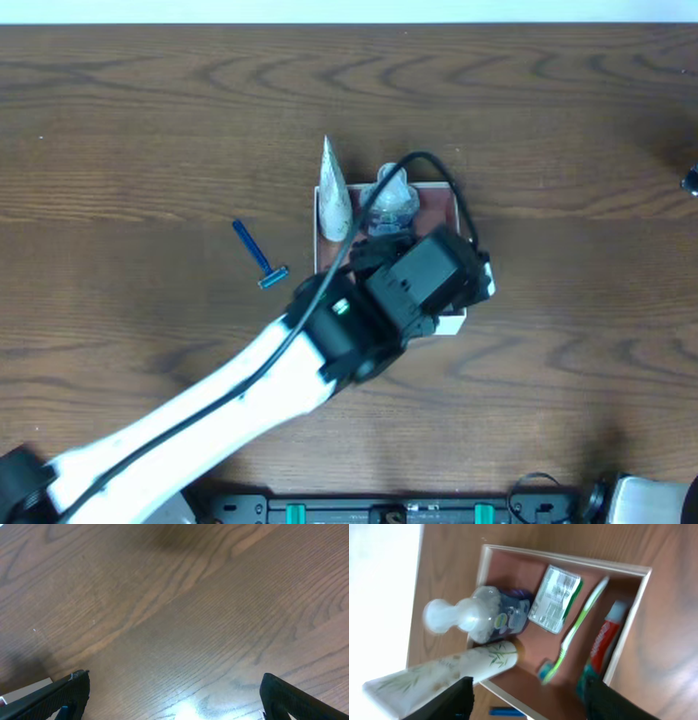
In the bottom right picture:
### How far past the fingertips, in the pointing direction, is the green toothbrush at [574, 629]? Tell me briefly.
157mm from the fingertips.

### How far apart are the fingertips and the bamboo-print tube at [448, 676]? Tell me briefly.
Estimated at 129mm.

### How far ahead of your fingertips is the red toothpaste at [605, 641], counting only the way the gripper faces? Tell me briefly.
Roughly 118mm ahead of the tips.

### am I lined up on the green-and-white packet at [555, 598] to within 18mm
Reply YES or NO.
NO

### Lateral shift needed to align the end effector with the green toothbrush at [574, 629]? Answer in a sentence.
It's 73mm right.

